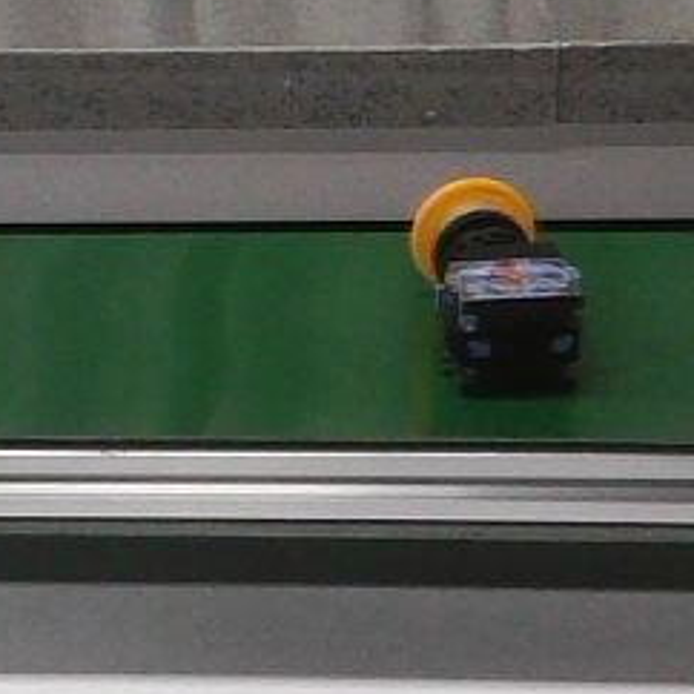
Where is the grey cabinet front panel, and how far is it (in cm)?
(683, 184), 68.0 cm
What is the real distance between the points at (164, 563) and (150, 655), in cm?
4.5
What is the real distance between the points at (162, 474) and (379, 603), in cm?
8.2
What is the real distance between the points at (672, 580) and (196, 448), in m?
0.151
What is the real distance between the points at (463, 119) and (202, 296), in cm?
26.3
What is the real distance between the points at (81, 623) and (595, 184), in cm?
37.9
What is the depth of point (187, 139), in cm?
68.4
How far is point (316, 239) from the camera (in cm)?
48.3
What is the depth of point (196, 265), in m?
0.468
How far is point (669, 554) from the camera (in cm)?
42.8
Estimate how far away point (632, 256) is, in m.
0.462
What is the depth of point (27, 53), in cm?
65.0
